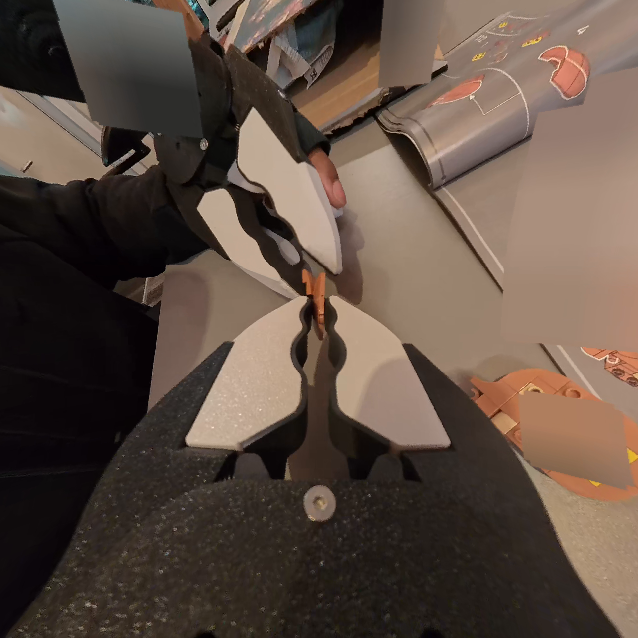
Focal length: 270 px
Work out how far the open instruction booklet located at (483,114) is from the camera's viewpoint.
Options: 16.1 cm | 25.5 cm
16.1 cm
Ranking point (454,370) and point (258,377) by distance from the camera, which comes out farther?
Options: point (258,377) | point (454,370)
point (454,370)
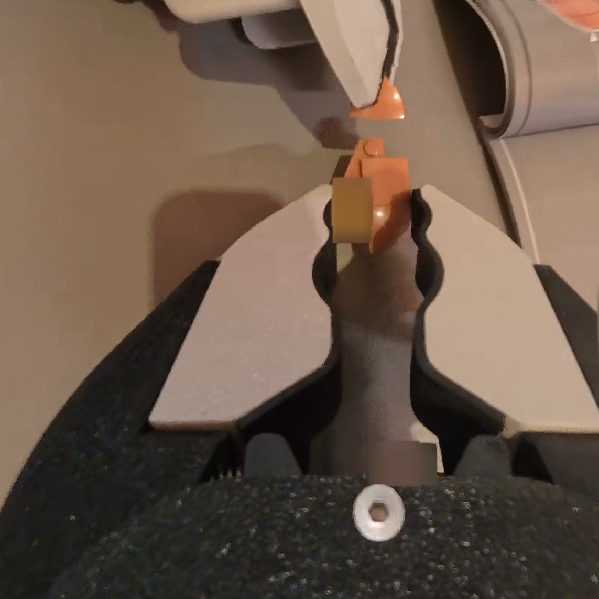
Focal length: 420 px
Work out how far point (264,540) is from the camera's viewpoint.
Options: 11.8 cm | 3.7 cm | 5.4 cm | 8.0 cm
5.4 cm
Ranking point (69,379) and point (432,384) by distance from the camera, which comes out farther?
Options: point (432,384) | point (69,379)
point (69,379)
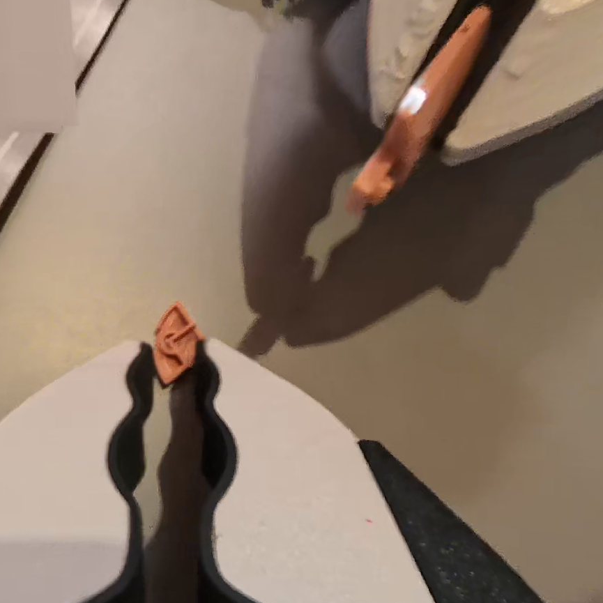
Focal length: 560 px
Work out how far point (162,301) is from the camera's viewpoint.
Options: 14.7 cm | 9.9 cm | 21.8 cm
14.7 cm
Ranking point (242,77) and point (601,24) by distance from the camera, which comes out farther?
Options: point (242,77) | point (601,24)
point (242,77)
